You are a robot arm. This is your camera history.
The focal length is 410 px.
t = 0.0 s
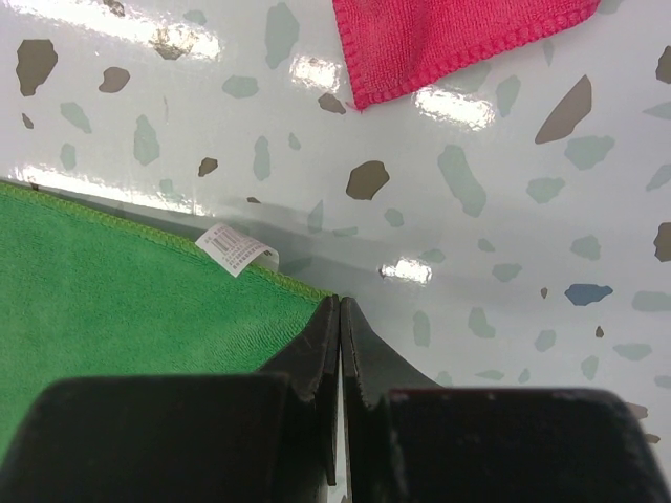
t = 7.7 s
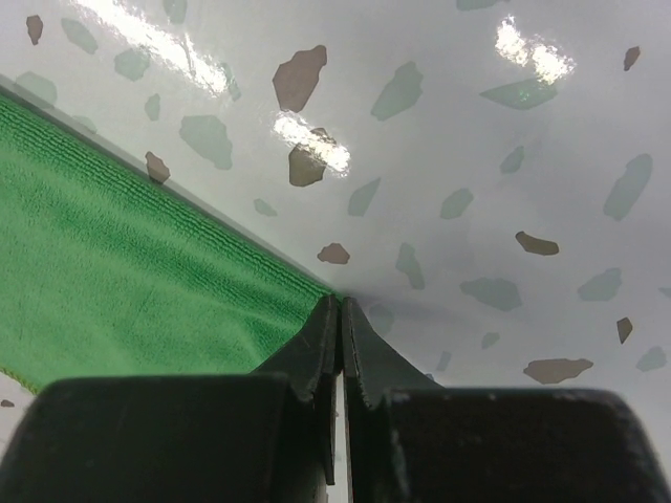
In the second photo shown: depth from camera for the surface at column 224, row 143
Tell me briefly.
Around 13.0 centimeters.
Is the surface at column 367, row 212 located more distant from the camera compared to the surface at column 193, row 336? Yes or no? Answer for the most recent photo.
No.
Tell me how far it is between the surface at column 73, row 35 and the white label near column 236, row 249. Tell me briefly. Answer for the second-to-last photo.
Around 10.3 centimeters, point to point.
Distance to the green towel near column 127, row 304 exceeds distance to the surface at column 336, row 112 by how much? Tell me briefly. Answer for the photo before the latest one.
3.7 centimeters farther.
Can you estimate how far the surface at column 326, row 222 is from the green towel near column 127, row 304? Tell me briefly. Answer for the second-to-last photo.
Around 10.6 centimeters, point to point.
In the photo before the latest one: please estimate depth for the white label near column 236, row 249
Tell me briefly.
Around 16.5 centimeters.
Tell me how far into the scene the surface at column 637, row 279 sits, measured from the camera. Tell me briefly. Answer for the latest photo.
I'd estimate 12.8 centimeters.
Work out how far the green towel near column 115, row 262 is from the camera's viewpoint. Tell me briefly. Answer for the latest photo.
About 15.6 centimeters from the camera.
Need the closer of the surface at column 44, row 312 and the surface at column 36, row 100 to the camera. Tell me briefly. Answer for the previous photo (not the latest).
The surface at column 36, row 100 is closest.
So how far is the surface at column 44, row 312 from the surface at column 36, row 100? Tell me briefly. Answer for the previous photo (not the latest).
Close to 10.1 centimeters.
